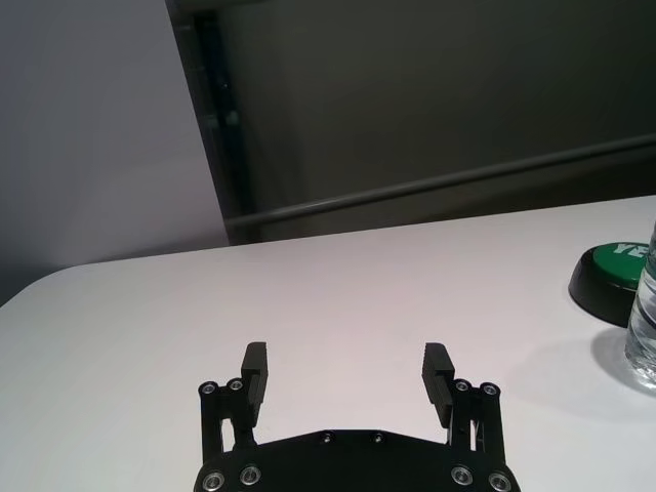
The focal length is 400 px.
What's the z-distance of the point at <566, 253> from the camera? about 38.3 cm
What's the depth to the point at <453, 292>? about 35.1 cm
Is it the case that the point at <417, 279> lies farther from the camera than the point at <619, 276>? yes
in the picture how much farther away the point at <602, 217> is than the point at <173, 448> about 19.2 cm
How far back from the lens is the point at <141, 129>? about 45.1 cm
